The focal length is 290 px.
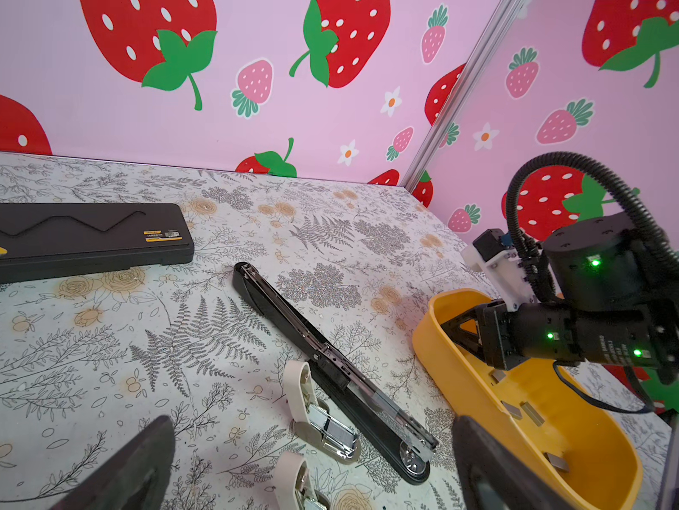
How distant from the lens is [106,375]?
22.4 centimetres

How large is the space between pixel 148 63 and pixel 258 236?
28.9cm

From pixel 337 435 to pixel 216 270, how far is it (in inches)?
9.10

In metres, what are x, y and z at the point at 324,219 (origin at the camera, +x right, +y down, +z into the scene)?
(-0.033, -0.064, 0.560)

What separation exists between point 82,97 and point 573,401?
77.5cm

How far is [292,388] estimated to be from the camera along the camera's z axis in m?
0.226

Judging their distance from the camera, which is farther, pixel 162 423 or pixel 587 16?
pixel 587 16

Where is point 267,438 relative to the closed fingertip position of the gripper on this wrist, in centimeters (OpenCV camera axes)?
(-5.6, 9.8, 15.2)

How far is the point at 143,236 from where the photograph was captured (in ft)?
1.034

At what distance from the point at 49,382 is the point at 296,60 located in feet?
1.839

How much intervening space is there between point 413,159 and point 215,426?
84.8 cm

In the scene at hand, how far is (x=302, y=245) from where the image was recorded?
0.470 m

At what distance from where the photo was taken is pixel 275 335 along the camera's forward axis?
12.76 inches

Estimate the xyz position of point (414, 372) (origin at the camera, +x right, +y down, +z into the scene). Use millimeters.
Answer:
(96, 143, 372)

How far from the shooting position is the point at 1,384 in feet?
0.625

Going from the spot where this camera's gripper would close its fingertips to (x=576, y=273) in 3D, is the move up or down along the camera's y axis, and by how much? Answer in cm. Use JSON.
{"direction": "up", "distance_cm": 3.9}

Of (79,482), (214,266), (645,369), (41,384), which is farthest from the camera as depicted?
(214,266)

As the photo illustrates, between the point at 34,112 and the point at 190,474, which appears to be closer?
the point at 190,474

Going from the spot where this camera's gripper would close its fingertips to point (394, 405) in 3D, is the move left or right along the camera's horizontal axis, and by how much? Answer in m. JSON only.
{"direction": "right", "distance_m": 0.062}

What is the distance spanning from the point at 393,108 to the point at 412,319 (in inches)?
20.39

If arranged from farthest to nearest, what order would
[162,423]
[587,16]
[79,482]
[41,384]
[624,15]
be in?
[587,16], [624,15], [41,384], [79,482], [162,423]

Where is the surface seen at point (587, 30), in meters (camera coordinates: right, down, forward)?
(0.483, -0.410, 0.623)

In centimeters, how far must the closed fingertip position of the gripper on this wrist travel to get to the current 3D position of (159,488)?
4.7

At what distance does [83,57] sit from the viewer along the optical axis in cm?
37.1

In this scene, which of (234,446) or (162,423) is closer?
(162,423)

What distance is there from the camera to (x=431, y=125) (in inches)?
33.53

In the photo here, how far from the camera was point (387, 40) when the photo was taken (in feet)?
2.014
